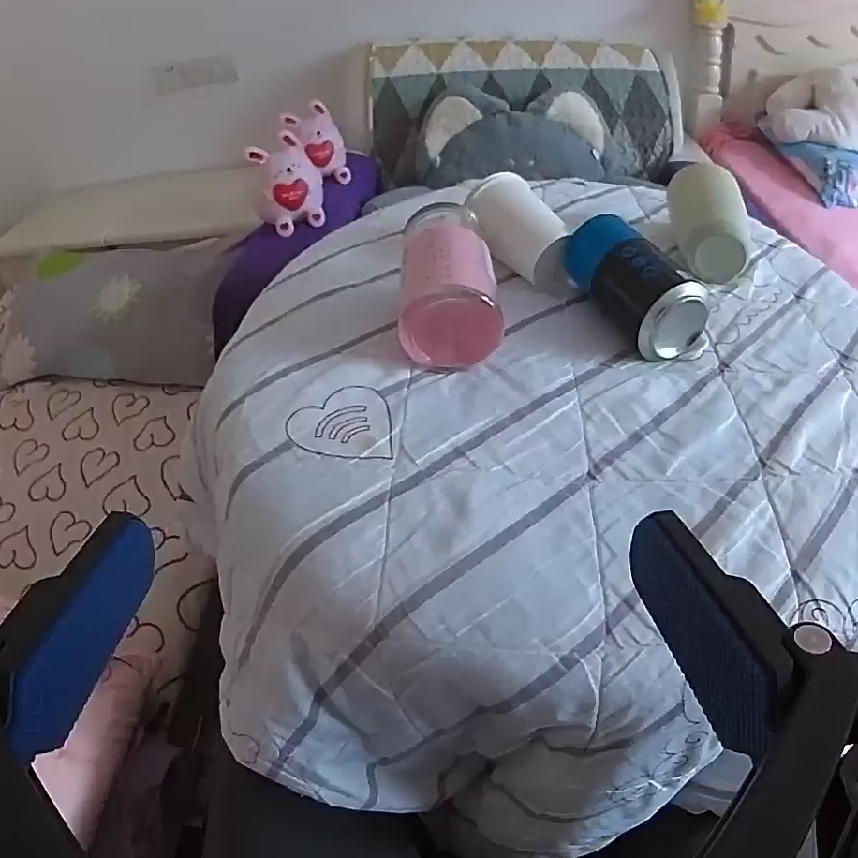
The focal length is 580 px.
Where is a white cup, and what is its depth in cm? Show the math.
Location: (523, 230)
Edge pixels: (478, 184), (567, 281)
Size in pixels = √((567 − 478)² + (281 − 184)²) = 132 px
Actual size ≈ 11.0 cm
Distance = focal length × actual size / size in pixels = 580 × 11.0 / 132 = 48.3 cm
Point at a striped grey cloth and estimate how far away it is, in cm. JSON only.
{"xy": [439, 632], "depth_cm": 24.3}
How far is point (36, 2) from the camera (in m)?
1.27
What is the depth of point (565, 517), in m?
0.28
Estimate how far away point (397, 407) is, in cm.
35.6
